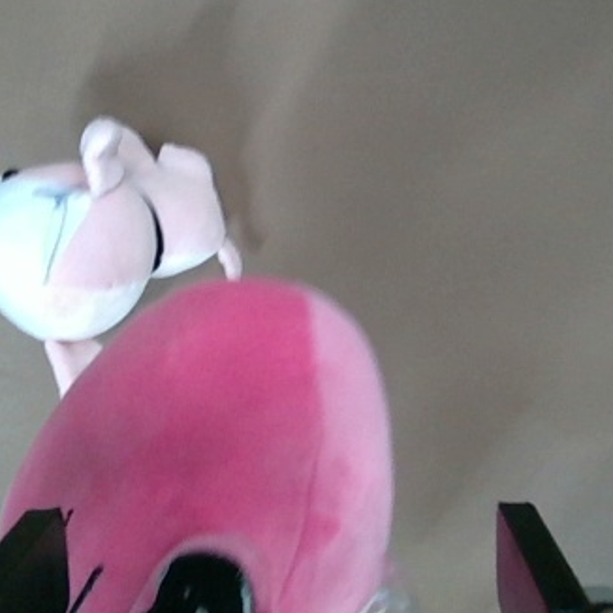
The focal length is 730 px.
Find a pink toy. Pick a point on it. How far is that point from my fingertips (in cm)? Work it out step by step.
Where the fingertips would meet: at (281, 516), depth ≈ 16.4 cm
Pink toy: at (215, 459), depth ≈ 18.5 cm
Ahead = object depth - fingertip depth = 18.5 - 16.4 = 2.1 cm
Right of the fingertips ≈ -1.8 cm
Down from the fingertips ≈ -0.7 cm
Straight-line distance = sqrt(ahead^2 + right^2 + down^2) = sqrt(2.1^2 + (-1.8)^2 + (-0.7)^2) = 2.9 cm
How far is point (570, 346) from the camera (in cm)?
62.2
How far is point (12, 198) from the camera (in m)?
0.393
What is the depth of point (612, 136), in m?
0.553
